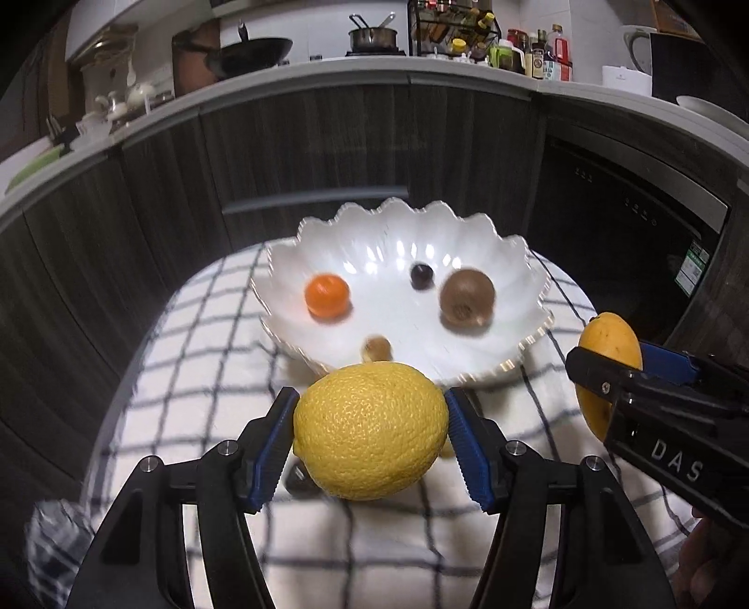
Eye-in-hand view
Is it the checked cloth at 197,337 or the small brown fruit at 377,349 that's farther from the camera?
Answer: It would be the checked cloth.
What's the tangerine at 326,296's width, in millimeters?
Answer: Somewhere near 45 mm.
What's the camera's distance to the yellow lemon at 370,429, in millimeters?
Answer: Roughly 86 mm.
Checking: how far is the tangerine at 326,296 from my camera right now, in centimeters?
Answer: It's roughly 28.1 cm from the lens.
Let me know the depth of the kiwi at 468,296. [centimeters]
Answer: Close to 25.5 cm.
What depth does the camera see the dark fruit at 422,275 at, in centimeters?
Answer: Its depth is about 31.9 cm.
